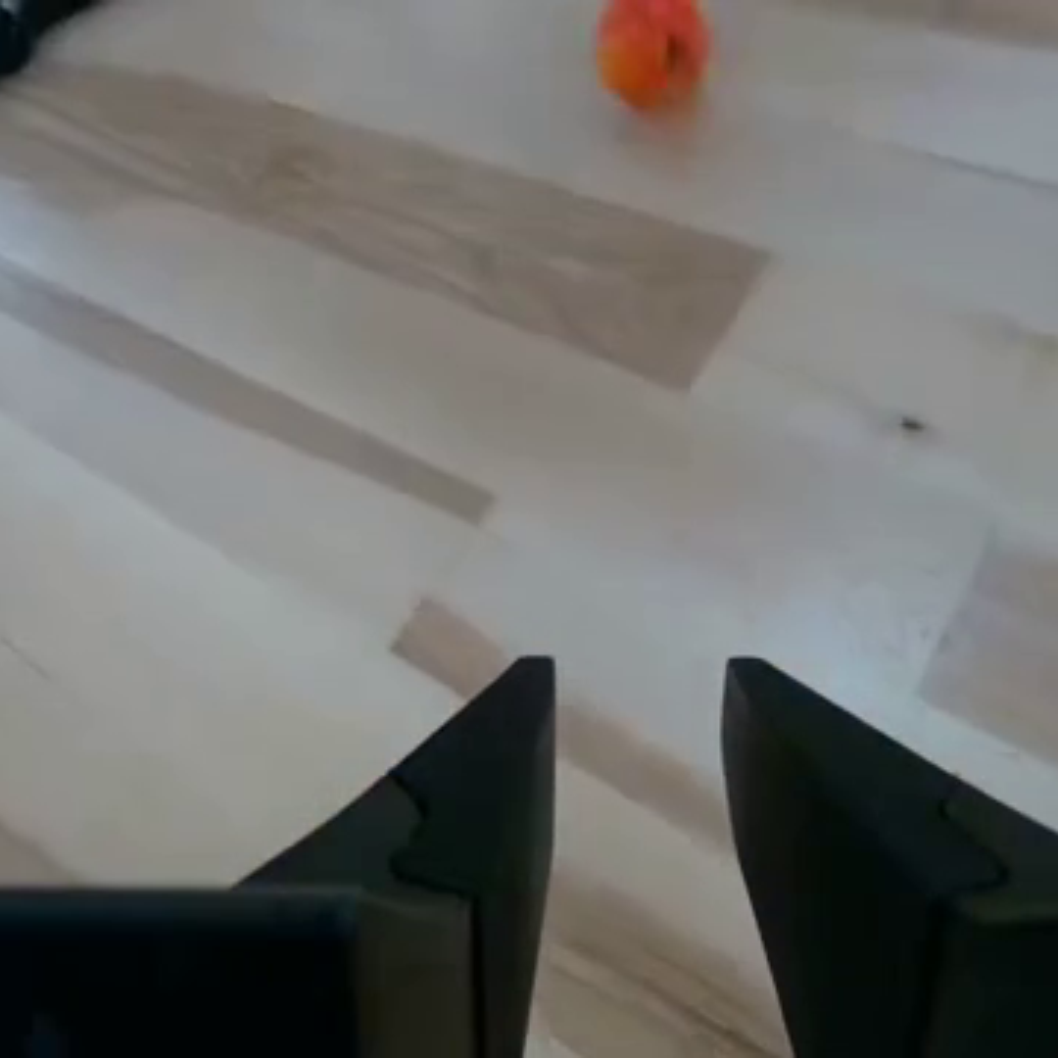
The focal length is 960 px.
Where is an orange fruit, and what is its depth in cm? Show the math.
Position in the image: (671, 48)
Edges: (598, 54), (706, 54)
Size in the image = 706 − 598 = 108 px
Real size ≈ 3.1 cm
Depth = focal length × real size ÷ size in the image = 960 × 3.1 ÷ 108 = 27.6 cm
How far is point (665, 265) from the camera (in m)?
0.243
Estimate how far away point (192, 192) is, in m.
0.298
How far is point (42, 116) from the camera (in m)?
0.337
